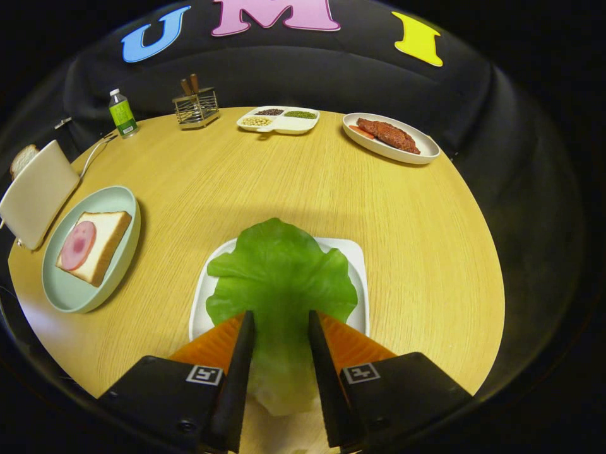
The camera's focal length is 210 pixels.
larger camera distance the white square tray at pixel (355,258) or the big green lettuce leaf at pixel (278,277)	white square tray
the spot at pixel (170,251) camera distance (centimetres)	18.8
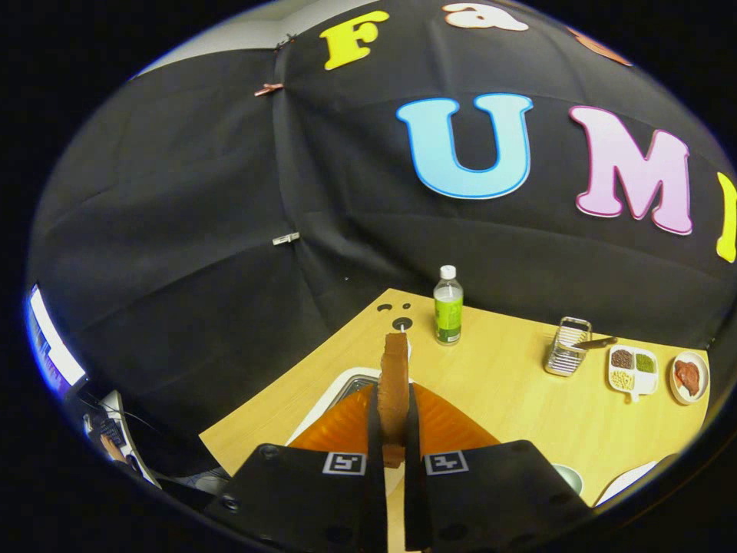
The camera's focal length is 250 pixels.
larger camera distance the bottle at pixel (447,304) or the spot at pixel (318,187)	spot at pixel (318,187)
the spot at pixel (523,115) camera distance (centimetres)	36.3
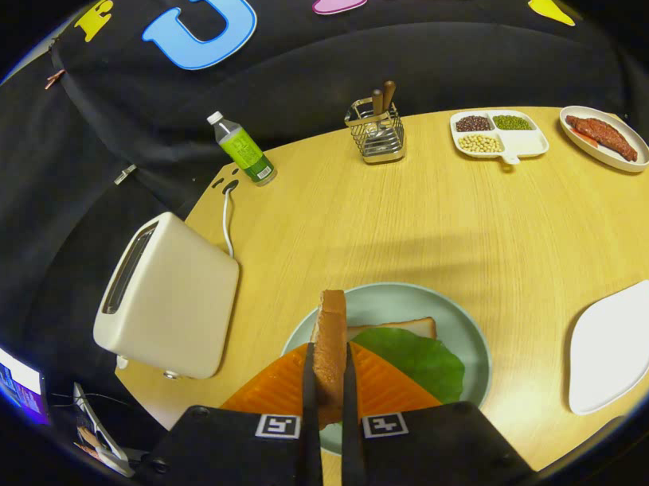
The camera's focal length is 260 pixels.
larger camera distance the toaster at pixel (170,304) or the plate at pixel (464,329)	toaster
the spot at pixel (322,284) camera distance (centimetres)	31.8
